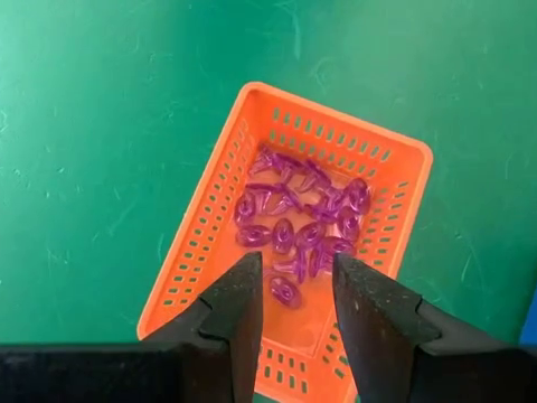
Compute the distance between the fingertips and the pinkish-purple trinkets at (309, 233). Tell me briefly.
=> Looks like 13.3 cm.
